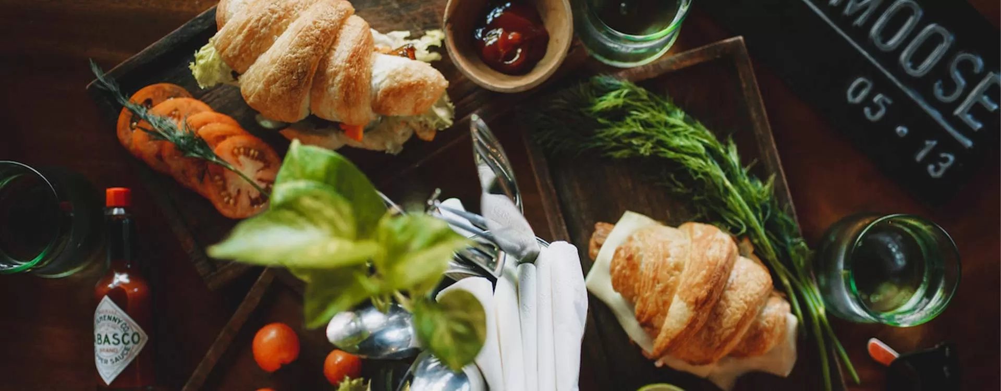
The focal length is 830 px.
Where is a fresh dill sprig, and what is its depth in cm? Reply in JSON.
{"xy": [168, 128], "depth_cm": 47.4}
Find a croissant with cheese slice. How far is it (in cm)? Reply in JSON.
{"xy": [696, 292], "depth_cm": 45.8}
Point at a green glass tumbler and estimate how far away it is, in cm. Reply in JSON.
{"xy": [887, 269], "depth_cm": 50.5}
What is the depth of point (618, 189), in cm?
51.4
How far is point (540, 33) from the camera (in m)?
0.48
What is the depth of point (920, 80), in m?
0.51
